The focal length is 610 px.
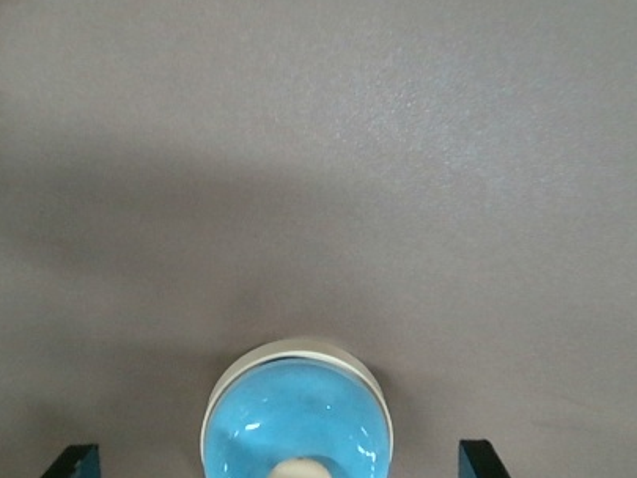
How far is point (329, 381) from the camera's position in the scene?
187 millimetres

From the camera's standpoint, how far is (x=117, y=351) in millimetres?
205

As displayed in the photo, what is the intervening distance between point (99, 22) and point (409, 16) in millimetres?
98

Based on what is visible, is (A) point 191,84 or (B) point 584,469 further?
(B) point 584,469

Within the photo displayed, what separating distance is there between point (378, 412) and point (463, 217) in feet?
0.23

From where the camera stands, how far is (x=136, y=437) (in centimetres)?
20.9

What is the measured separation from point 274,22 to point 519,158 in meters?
0.09

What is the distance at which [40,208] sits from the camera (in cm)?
19.7

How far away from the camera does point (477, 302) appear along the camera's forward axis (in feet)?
0.68

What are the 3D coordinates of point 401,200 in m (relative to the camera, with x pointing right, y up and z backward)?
(0.028, 0.013, -0.202)

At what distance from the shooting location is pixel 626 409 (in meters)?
0.22

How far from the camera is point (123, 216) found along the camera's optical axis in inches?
7.83

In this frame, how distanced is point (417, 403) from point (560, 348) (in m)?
0.05

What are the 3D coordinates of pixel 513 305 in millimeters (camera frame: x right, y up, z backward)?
(67, -23, -209)

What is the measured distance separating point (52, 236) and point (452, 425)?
0.15 m

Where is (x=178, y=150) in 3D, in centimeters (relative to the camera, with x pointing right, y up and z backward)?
(-4.5, 2.9, -19.7)

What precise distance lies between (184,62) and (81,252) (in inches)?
2.78

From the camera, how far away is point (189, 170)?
198mm

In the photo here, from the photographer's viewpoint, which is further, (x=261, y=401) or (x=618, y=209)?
(x=618, y=209)

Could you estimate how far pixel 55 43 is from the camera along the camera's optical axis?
0.625ft

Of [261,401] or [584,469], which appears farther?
[584,469]
